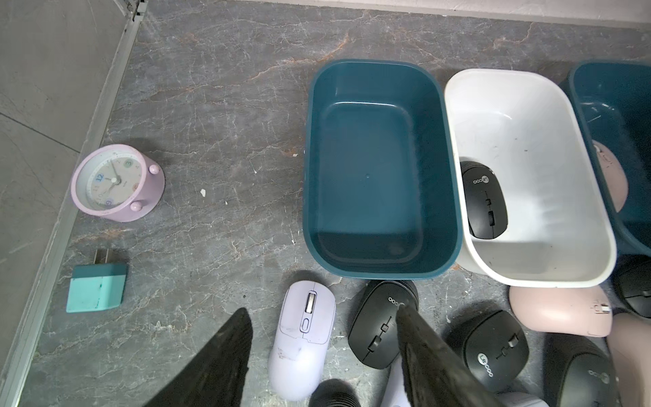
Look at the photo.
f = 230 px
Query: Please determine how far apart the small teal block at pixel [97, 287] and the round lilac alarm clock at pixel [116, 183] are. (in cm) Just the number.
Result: 11.0
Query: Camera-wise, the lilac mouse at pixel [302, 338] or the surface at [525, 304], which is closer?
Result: lilac mouse at pixel [302, 338]
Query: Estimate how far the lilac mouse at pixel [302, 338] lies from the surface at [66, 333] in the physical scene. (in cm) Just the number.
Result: 26.5
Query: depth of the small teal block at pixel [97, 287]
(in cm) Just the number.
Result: 24.1
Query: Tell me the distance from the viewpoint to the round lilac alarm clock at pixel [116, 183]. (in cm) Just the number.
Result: 27.4
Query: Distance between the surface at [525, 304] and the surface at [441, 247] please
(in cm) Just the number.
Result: 12.3
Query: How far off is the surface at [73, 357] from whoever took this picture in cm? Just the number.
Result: 24.6
